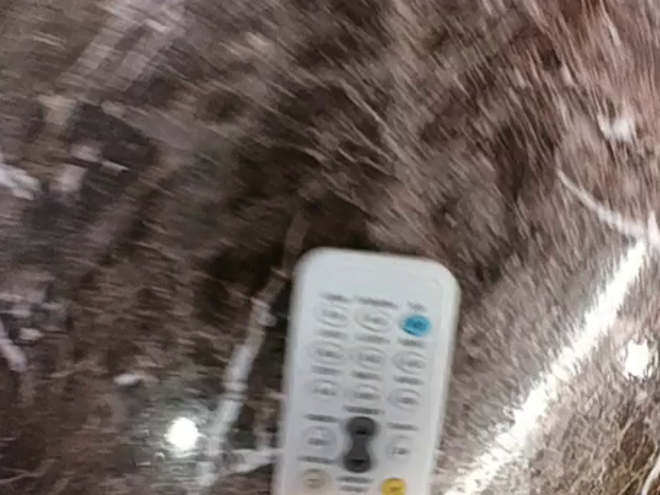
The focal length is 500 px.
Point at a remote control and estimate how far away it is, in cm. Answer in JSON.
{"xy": [373, 317], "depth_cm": 15.6}
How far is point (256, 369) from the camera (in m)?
0.176
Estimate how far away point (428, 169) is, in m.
0.177
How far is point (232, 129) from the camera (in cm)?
18.0
